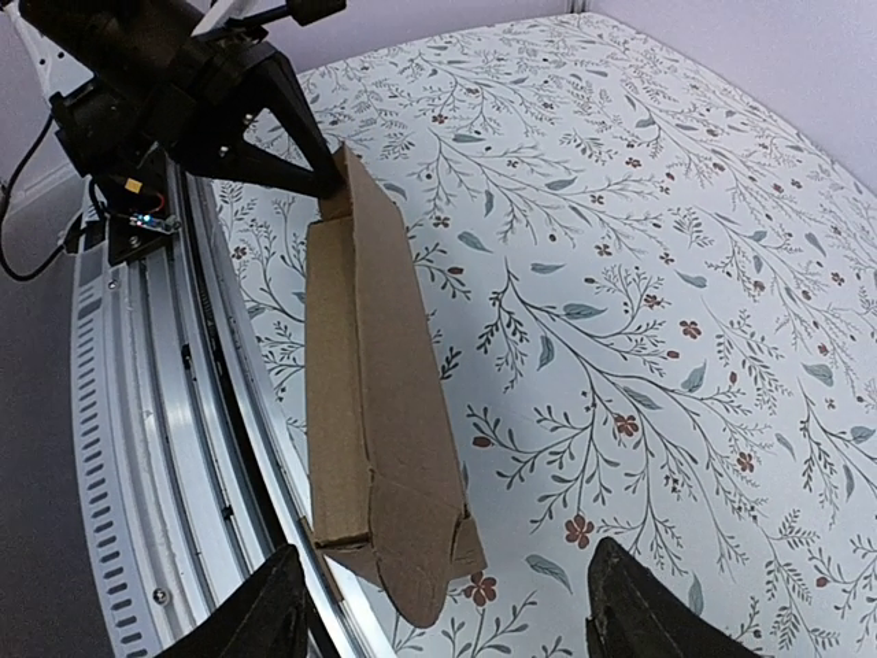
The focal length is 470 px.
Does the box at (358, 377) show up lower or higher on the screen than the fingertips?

In the camera image, the box at (358, 377) appears higher than the fingertips.

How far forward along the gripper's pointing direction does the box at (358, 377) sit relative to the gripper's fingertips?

It's 82mm.

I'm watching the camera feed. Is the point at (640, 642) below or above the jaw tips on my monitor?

In the image, the point at (640, 642) is below the jaw tips.

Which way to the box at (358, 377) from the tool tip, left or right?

The answer is left.

